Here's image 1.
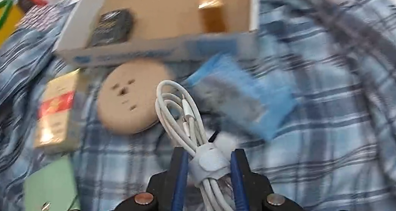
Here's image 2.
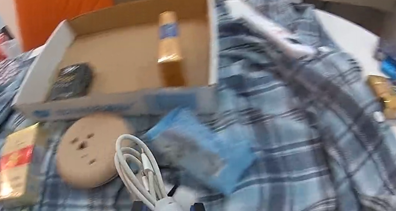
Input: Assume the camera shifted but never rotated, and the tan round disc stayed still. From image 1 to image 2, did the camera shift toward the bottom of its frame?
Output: No.
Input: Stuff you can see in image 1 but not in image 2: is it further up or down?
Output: Down.
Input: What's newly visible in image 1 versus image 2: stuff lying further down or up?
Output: Down.
